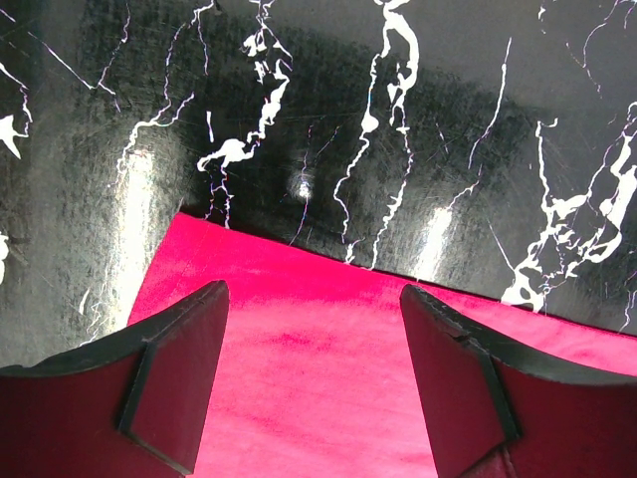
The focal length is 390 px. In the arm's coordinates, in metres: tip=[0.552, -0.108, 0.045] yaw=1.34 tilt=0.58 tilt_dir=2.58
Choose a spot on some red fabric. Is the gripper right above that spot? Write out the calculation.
Red fabric: at (315, 398)
Where the gripper would land: (303, 266)
Gap right in the picture ≈ 0.007 m
Gap up in the picture ≈ -0.075 m
Picture right, in the arm's axes = (cos(yaw), sin(yaw)) = (cos(1.34), sin(1.34)) = (0.229, 0.973)
Picture up, in the arm's axes = (-sin(yaw), cos(yaw)) = (-0.973, 0.229)
Move = gap right × picture right + gap up × picture up = 0.007 × (0.229, 0.973) + (-0.075) × (-0.973, 0.229) = (0.075, -0.010) m
Target = tip + move = (0.552, -0.108) + (0.075, -0.010) = (0.627, -0.118) m
Length of the move = √(0.075² + (-0.010)²) = 0.076 m
Lined up (within 0.02 m)? 0.076 ≥ 0.02, so no
